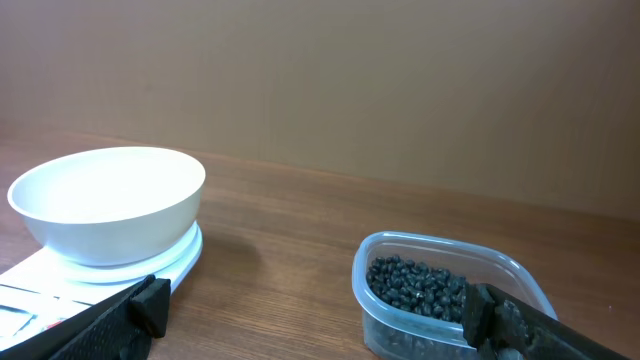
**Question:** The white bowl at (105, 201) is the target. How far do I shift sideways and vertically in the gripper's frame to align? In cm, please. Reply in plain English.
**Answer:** To line the gripper up with the white bowl at (105, 201) in its own frame, it should move 25 centimetres to the left and 11 centimetres down.

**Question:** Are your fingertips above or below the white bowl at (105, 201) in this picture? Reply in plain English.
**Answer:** In the picture, the fingertips are below the white bowl at (105, 201).

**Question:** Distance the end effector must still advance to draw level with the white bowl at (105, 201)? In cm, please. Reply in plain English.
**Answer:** The white bowl at (105, 201) lies ahead of the gripper tips, along the gripper axis, by 26 centimetres.

